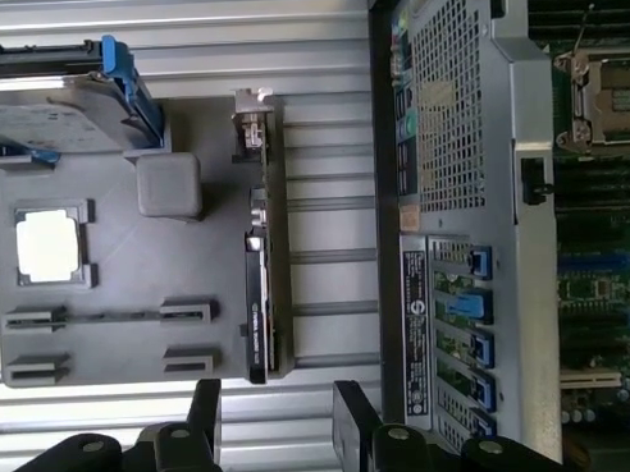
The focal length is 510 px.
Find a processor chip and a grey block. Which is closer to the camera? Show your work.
Processor chip: pixel (49, 244), depth ≈ 35.5 cm
Grey block: pixel (168, 184), depth ≈ 23.3 cm
Depths: 23.3 < 35.5
Answer: grey block
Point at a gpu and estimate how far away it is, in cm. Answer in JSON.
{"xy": [259, 291], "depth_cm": 29.9}
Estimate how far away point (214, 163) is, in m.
0.37
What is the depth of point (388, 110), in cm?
35.5
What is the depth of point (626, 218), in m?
0.36
